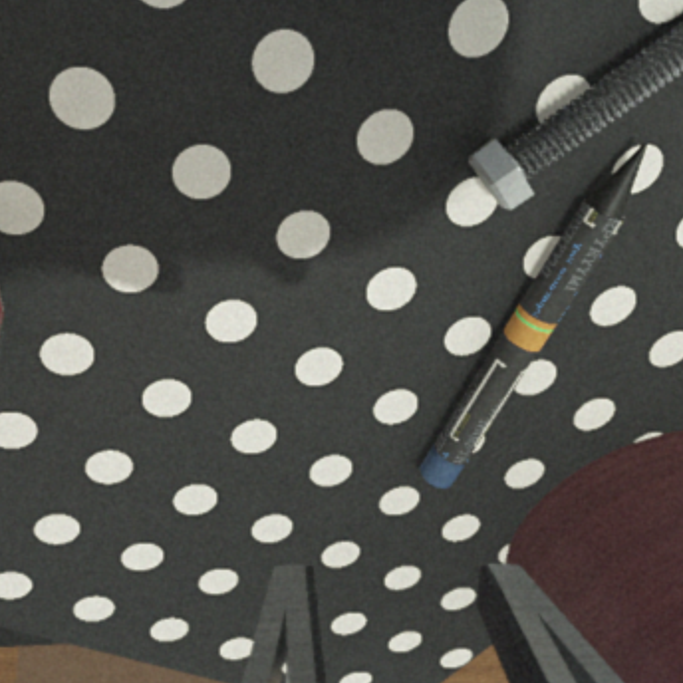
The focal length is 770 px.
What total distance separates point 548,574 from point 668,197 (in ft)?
0.347

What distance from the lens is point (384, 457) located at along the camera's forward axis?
0.200 m

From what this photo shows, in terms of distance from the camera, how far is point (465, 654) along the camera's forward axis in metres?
0.269

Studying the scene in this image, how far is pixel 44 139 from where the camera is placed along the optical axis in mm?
129

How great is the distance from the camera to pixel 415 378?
0.607ft

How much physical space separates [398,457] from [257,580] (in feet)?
0.187

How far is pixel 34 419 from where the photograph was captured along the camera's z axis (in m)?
0.166

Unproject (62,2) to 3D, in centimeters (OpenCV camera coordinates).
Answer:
(-4.4, -5.4, 11.7)

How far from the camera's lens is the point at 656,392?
0.683 feet

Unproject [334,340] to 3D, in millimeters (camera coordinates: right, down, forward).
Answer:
(-2, 0, 172)

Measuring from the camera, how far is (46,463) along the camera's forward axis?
0.571 feet

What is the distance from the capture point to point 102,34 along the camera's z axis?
0.397ft

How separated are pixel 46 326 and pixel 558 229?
11.0 cm
